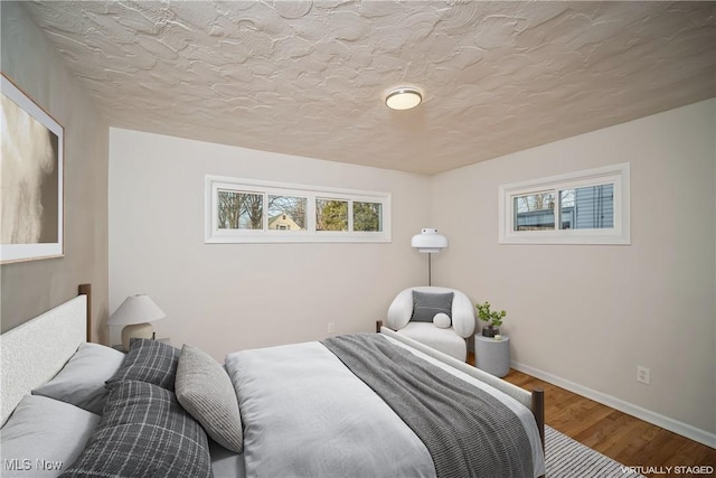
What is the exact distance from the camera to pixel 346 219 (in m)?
4.06

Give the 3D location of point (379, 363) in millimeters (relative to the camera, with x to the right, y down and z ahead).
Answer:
(147, 835, 2031)

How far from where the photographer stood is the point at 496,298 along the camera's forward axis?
3.68 meters

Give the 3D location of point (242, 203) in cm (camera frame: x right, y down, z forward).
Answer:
(-130, -40, 338)

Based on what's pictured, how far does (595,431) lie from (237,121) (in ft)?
12.5

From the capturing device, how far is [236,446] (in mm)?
1300

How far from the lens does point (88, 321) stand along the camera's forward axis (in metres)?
2.07

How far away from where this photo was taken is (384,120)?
8.29 feet

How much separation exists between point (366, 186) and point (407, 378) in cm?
279

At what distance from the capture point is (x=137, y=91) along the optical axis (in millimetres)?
2057

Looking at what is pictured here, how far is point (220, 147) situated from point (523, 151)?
10.9 ft

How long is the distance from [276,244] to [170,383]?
212 cm

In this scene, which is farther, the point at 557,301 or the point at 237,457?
the point at 557,301

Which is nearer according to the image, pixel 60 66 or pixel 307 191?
pixel 60 66

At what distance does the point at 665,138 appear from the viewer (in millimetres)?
2391

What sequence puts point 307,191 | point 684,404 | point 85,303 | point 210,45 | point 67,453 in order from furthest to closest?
point 307,191 → point 684,404 → point 85,303 → point 210,45 → point 67,453

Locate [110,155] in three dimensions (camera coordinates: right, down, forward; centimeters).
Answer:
(-223, -75, 272)

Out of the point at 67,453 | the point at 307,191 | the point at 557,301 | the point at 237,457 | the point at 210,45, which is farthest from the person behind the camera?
the point at 307,191

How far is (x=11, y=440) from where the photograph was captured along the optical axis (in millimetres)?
920

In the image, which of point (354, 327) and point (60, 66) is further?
point (354, 327)

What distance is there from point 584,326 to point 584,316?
3.8 inches

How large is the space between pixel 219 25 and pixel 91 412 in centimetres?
180

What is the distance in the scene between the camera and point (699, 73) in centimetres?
185
